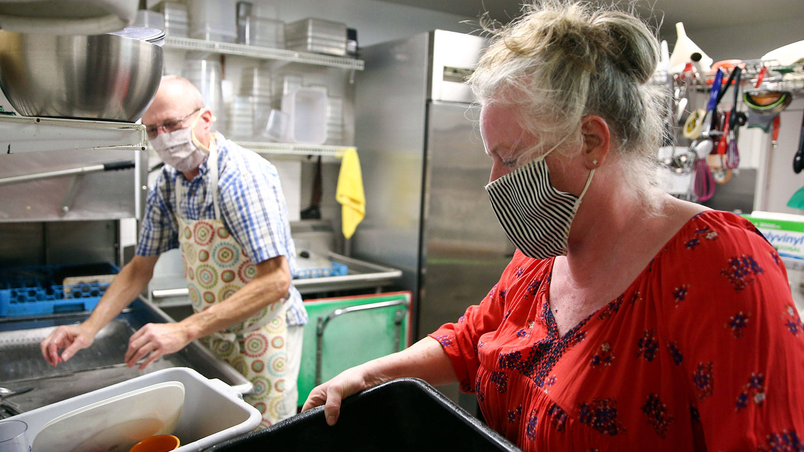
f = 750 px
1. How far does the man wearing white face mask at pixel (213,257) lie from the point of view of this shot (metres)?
~2.377 m.
